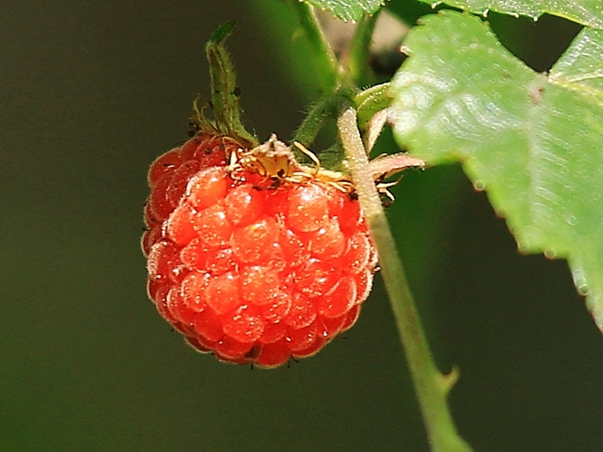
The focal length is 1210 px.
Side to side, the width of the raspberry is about 17 millimetres.
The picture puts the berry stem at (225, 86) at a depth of 82 millimetres.
